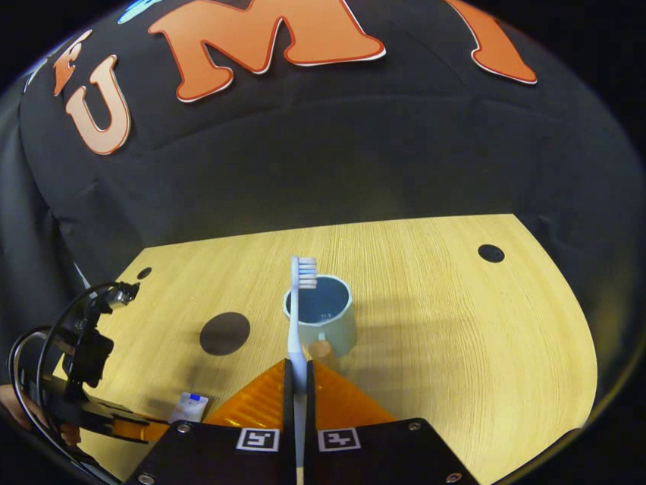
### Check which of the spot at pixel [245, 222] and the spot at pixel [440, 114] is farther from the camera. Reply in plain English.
When the spot at pixel [245, 222] and the spot at pixel [440, 114] are compared by camera distance, the farther is the spot at pixel [245, 222].

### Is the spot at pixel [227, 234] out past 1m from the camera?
no

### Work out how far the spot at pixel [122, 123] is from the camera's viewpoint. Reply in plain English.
Measured from the camera, the spot at pixel [122, 123] is 0.398m away.

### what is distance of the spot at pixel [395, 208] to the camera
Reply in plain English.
The scene depth at the spot at pixel [395, 208] is 0.534m.

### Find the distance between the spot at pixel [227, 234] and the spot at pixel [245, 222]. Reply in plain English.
The 3D distance between the spot at pixel [227, 234] and the spot at pixel [245, 222] comes to 0.079m.

